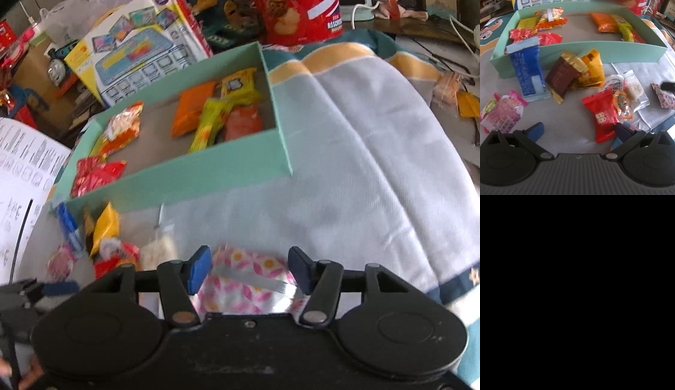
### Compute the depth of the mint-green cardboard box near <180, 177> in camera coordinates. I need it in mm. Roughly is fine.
207

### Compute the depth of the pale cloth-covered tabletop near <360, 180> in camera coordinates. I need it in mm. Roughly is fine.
183

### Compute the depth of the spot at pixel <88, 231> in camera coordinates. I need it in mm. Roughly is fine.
207

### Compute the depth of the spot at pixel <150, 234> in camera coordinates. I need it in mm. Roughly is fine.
228

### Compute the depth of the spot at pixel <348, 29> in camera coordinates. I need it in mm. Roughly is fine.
347

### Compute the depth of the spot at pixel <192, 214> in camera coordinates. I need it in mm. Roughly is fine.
225

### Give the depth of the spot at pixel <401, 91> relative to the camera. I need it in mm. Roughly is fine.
231

